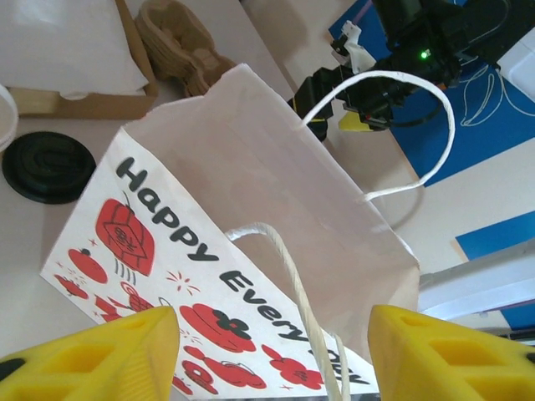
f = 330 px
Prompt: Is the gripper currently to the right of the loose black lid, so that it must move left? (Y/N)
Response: Y.

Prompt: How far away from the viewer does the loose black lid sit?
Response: Roughly 350 mm.

